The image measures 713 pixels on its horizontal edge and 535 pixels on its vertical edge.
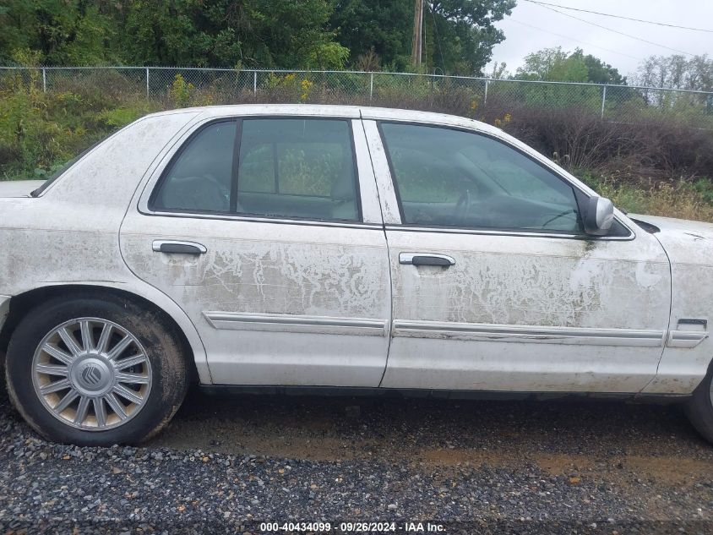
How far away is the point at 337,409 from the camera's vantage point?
160 inches

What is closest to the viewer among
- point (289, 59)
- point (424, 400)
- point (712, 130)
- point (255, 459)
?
point (255, 459)

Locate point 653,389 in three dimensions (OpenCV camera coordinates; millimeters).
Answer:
(1569, 643, 3595)

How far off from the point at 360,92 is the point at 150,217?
12.0 m

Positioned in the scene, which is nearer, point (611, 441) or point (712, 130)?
point (611, 441)

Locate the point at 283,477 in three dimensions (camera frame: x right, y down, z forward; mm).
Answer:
(-342, 985, 3186)

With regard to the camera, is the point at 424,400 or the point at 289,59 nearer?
the point at 424,400

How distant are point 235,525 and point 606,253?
2188 millimetres

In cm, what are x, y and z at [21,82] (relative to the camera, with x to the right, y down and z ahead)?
(-745, -412, 1514)

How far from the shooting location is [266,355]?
3.39 meters

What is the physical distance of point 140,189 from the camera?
133 inches

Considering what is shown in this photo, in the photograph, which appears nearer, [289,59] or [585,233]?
[585,233]

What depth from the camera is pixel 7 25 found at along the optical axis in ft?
73.7

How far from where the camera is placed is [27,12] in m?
22.9

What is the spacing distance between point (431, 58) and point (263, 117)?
43.1 meters

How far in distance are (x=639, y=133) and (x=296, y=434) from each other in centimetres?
1207

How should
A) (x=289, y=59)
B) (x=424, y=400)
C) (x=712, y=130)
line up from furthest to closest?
(x=289, y=59), (x=712, y=130), (x=424, y=400)

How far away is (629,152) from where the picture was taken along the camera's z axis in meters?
13.4

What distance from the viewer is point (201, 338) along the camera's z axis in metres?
3.35

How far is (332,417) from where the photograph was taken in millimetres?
3977

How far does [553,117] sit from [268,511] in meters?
12.2

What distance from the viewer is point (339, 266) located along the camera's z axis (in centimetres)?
331

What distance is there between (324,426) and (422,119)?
1791mm
